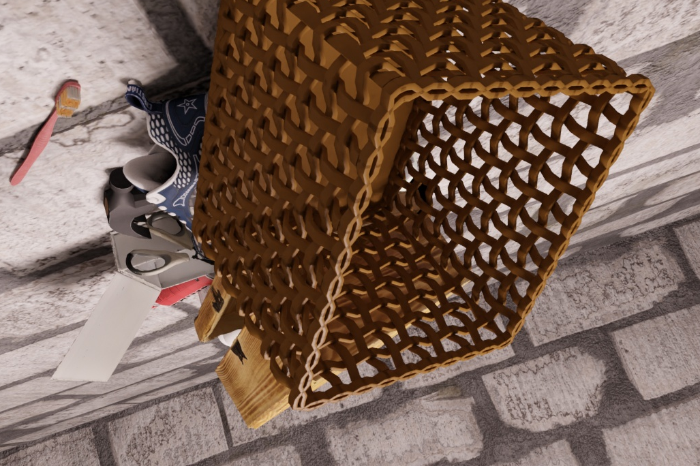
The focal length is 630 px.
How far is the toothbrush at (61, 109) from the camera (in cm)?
57.4
